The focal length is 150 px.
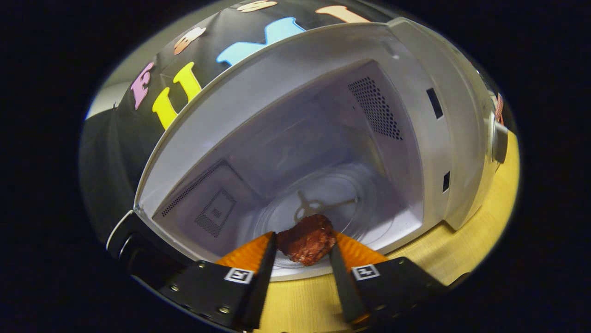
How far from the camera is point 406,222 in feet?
0.395

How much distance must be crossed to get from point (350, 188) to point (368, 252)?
13.8 cm

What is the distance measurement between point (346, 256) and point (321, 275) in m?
0.108

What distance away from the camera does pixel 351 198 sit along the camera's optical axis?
20.1cm

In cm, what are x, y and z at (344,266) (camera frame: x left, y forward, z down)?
(-2.7, 7.3, 6.5)

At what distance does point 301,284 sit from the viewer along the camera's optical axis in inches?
5.87

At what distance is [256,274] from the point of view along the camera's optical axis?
0.065 m

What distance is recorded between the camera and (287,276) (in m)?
0.147

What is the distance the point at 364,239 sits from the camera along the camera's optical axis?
0.451ft

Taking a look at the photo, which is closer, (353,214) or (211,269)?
(211,269)

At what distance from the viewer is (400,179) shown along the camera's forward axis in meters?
0.121

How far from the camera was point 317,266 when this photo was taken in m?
0.139

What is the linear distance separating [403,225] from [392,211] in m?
0.026

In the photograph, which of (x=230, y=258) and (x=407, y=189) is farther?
(x=407, y=189)

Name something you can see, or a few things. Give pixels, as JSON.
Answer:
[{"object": "wooden table", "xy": [475, 240]}, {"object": "white microwave", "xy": [443, 138]}, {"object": "knob", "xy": [498, 141]}, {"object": "clear glass turntable", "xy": [364, 203]}]

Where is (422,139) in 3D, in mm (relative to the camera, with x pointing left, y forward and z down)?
(-74, 67, -23)

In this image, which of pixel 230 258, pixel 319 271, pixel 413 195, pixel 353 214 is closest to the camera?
pixel 230 258

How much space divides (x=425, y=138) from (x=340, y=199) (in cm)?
16.4
